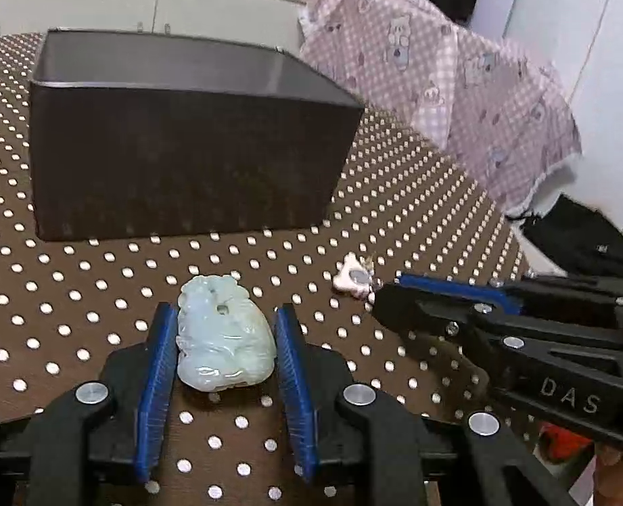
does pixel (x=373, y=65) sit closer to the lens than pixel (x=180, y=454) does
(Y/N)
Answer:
N
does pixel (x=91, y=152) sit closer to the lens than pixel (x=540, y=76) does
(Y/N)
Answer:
Y
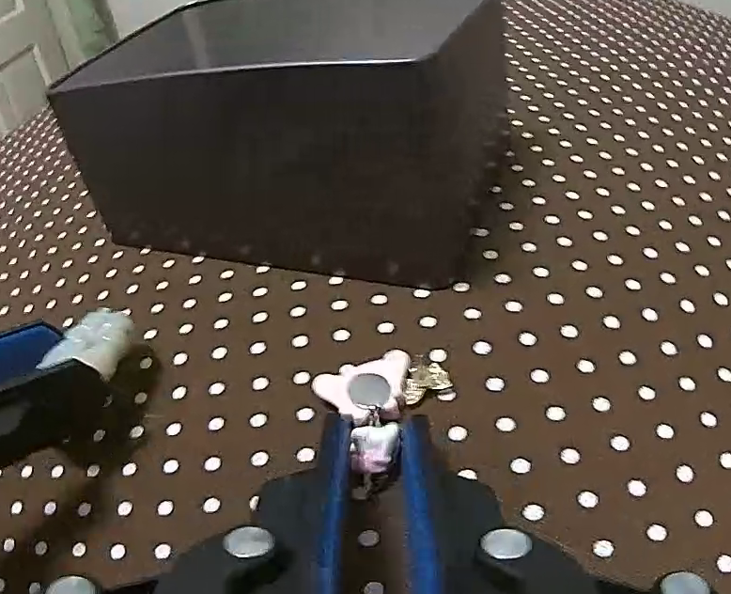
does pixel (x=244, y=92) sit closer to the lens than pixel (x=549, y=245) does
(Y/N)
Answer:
Y
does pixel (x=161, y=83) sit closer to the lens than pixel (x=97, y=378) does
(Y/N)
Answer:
N
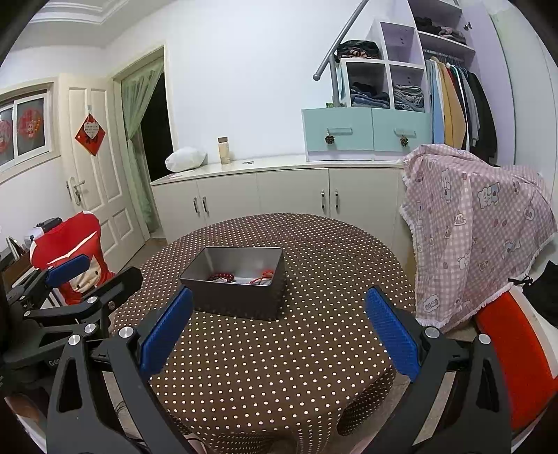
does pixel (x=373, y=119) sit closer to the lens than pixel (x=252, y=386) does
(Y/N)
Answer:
N
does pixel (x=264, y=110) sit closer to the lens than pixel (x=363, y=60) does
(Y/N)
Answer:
N
